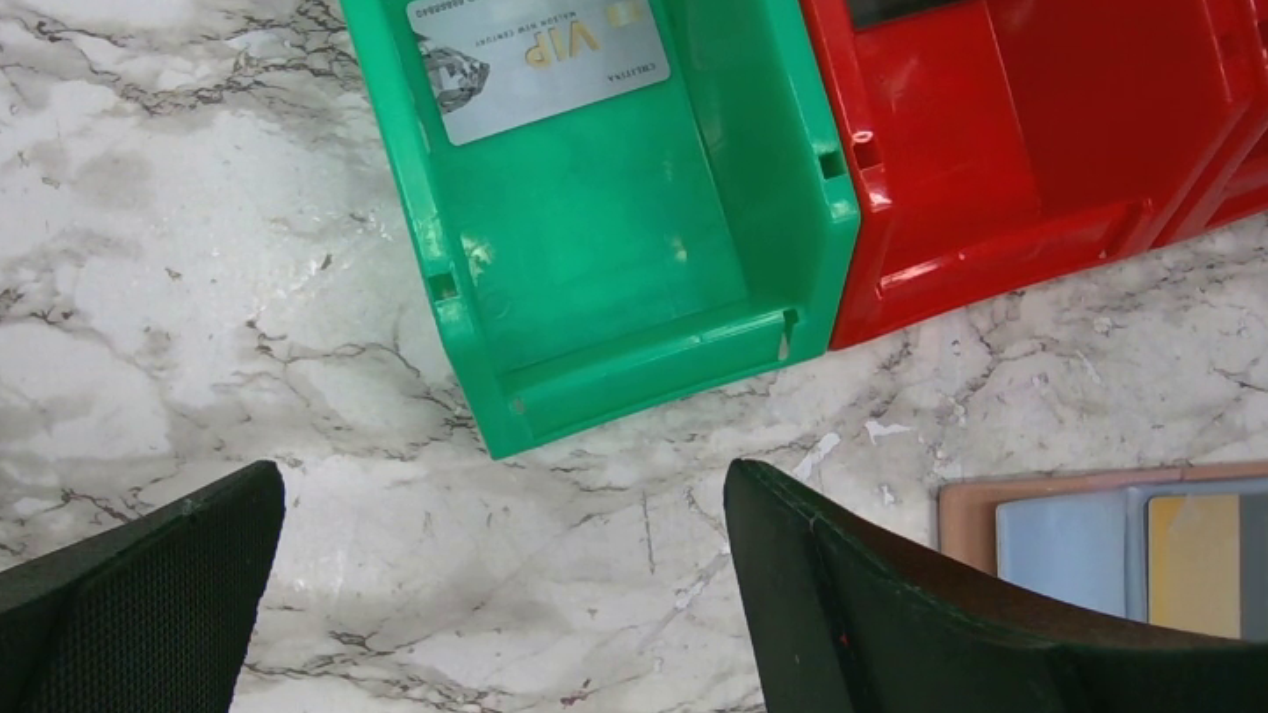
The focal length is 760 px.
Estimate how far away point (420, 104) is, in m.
0.28
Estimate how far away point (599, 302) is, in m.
0.28
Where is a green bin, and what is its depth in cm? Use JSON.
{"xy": [608, 130], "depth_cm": 28.2}
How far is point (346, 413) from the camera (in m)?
0.28
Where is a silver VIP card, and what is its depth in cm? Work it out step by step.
Location: (541, 43)
Endpoints: (429, 76), (648, 6)
Apparent size = √((648 - 429)² + (76 - 6)²) = 230 px
True size ≈ 8.5 cm
Distance = focal length · true size / apparent size = 760 · 8.5 / 230 = 28.1 cm
